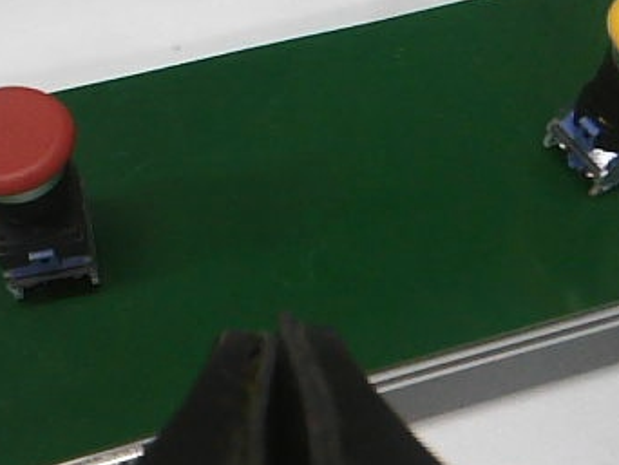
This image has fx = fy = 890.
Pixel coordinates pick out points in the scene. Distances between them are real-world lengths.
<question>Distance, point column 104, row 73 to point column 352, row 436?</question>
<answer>38.3 centimeters</answer>
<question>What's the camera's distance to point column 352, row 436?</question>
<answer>8.8 centimeters</answer>
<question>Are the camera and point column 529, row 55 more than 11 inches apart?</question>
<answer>yep</answer>
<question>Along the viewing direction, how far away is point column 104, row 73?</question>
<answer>44.1 centimeters</answer>
